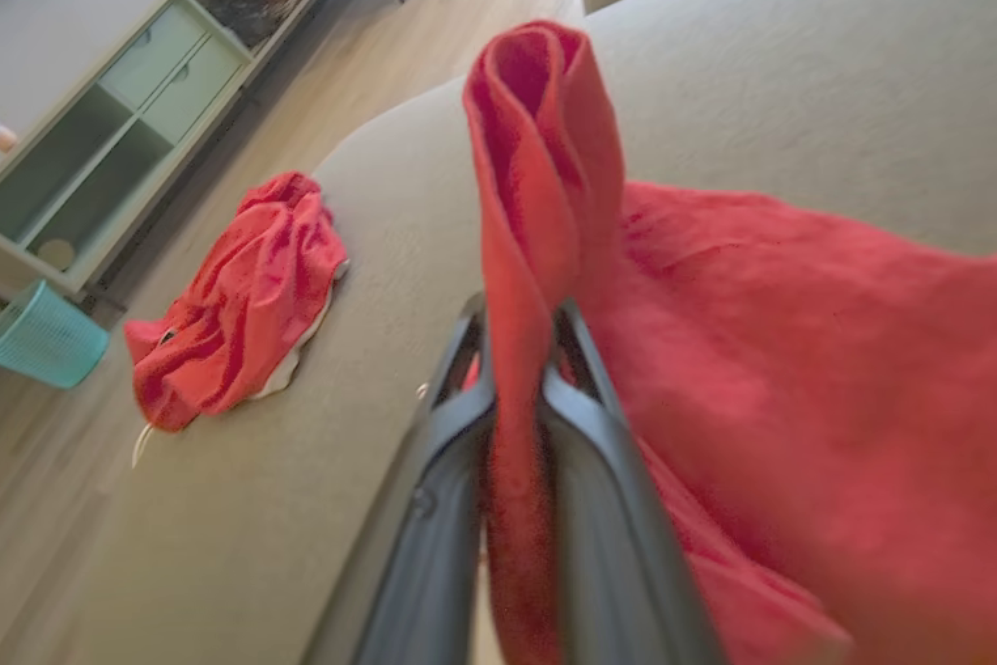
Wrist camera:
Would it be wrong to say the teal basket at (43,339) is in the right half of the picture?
Yes

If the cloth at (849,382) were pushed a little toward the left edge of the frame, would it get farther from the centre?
No

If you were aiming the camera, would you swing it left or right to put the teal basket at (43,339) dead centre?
Left

